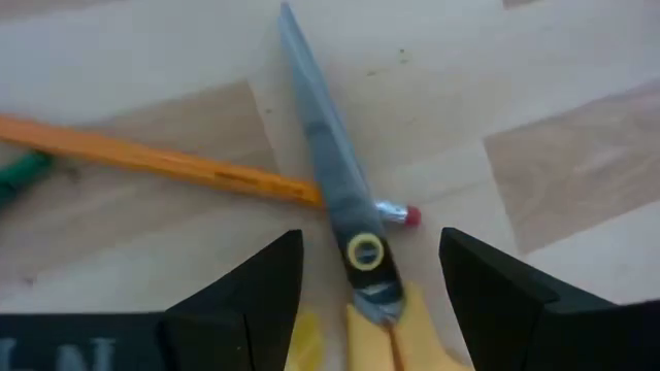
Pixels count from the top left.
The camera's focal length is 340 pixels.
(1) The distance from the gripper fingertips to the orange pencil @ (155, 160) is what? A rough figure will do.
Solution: Approximately 3in
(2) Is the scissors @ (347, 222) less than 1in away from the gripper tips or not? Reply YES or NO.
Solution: YES
